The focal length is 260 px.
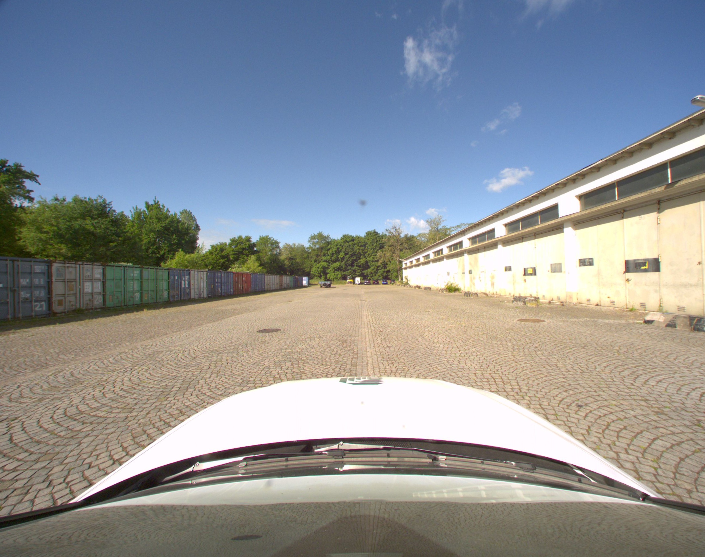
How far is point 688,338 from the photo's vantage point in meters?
5.27

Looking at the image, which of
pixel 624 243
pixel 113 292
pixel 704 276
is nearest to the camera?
pixel 704 276

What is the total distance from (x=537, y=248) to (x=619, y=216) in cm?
469

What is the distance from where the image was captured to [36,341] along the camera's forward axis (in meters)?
7.49

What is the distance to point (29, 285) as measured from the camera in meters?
11.1

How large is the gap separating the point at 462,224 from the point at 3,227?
80.1 meters

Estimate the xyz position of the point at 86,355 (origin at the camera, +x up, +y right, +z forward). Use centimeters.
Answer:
(-178, -618, 602)

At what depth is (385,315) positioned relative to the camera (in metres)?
11.1

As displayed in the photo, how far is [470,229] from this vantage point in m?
22.8

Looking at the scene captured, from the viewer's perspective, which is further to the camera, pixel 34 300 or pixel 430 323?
pixel 34 300

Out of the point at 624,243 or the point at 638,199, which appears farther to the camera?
the point at 624,243

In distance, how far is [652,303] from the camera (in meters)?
8.86

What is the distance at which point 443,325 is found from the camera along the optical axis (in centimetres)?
815

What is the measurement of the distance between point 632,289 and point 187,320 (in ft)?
56.7

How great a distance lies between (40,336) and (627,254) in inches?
785

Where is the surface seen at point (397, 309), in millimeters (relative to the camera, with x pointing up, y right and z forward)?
(-1588, 1948, 12866)

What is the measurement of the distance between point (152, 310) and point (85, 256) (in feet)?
93.4

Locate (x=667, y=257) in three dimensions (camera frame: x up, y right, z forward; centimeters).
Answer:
(61, 982, 835)

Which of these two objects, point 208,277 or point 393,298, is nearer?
point 393,298

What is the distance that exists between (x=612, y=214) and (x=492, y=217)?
8.95 metres

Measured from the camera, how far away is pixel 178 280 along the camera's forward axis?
20336 mm

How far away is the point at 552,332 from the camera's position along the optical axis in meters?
6.47

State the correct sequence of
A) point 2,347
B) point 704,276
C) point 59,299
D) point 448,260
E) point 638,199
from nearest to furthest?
1. point 2,347
2. point 704,276
3. point 638,199
4. point 59,299
5. point 448,260
